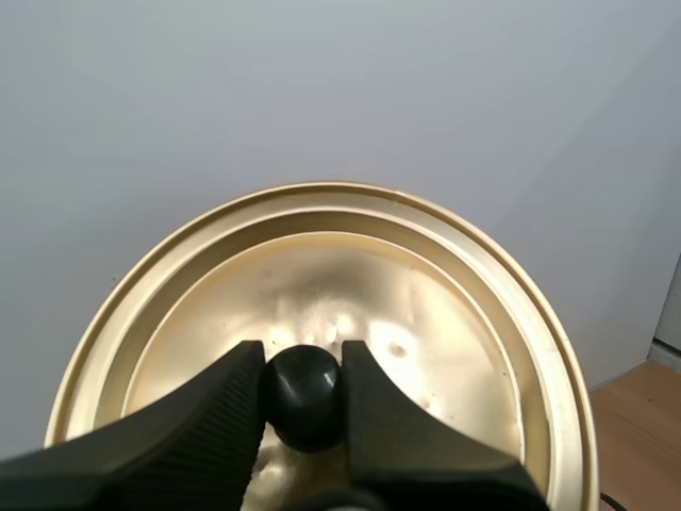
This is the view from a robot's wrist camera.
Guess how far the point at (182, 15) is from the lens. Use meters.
0.241m
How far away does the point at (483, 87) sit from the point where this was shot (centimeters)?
34.9cm
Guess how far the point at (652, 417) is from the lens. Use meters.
0.603m
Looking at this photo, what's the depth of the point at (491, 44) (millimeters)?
336mm
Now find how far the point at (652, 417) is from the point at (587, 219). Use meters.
0.354m
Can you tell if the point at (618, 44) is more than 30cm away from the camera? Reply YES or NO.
YES
